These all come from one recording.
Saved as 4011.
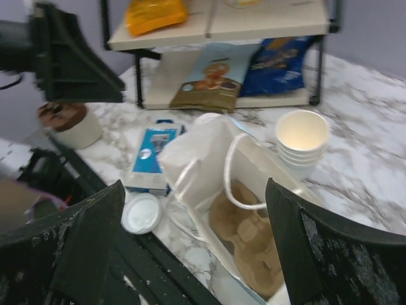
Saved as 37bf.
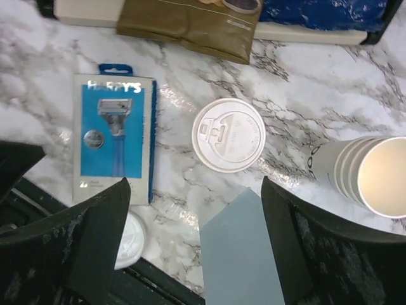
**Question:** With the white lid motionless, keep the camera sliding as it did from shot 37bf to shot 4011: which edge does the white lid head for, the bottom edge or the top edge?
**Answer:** The bottom edge

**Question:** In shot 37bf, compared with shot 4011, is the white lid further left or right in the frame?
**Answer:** Right

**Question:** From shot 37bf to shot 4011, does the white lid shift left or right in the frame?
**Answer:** Left

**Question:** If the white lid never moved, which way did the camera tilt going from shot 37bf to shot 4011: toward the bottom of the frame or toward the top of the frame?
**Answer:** Toward the top of the frame

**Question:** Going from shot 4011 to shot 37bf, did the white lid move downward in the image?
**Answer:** No

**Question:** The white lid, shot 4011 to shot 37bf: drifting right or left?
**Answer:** Right

